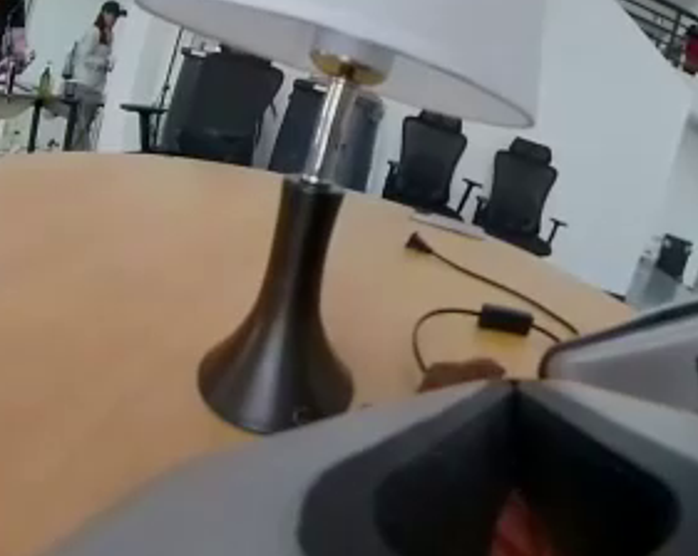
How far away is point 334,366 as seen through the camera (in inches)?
9.77

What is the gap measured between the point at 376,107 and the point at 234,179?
5.975 ft

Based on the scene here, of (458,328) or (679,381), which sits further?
(458,328)

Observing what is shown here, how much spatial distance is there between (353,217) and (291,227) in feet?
1.57

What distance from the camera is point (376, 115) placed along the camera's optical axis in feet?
7.46

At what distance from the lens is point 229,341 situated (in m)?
0.23

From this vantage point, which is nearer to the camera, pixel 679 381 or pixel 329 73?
pixel 679 381

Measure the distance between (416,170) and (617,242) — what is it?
5.737 feet

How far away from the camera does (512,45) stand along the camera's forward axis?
4.46 inches

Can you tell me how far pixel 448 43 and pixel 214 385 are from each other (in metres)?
0.21

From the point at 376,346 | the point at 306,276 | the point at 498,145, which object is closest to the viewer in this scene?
the point at 306,276

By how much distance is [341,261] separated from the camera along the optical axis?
1.558 ft

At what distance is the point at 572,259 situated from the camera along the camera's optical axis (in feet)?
8.38

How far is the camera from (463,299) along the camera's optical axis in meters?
0.44

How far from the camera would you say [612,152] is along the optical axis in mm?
2253

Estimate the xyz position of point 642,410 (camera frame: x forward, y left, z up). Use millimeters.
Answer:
(71, -66, -36)

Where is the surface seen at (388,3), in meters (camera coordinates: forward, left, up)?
(0.095, -0.006, 0.082)

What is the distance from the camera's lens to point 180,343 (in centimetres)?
27.4

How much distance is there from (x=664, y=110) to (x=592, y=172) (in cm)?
89.4

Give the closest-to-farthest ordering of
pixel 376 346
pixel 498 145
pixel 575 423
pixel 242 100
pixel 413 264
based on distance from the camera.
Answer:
pixel 575 423 < pixel 376 346 < pixel 413 264 < pixel 242 100 < pixel 498 145

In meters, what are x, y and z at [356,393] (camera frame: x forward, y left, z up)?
(0.267, -0.003, -0.079)

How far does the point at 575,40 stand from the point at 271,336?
3.05 meters

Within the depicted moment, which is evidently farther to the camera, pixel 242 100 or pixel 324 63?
pixel 242 100
